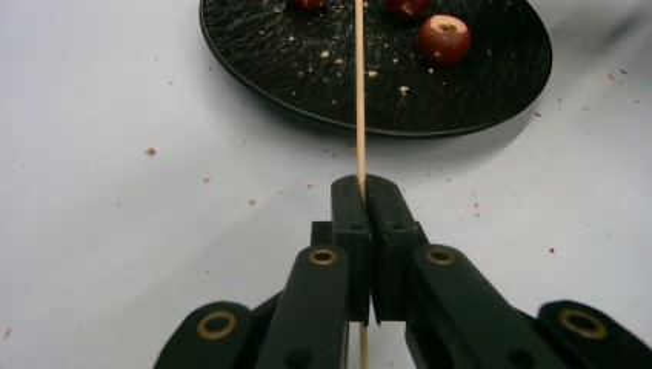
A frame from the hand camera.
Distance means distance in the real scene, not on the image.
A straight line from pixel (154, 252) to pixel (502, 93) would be 18.2 centimeters long.
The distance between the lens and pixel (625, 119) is 19.9 centimeters.
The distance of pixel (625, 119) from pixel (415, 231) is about 20.8 centimeters.
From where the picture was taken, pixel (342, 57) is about 19.1 centimeters away.
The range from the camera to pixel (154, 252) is 13.2 centimeters.
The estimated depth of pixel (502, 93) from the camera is 17.4 centimeters.
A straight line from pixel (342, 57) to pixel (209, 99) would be 7.8 centimeters long.
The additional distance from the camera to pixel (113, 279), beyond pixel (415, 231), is 5.0 centimeters.
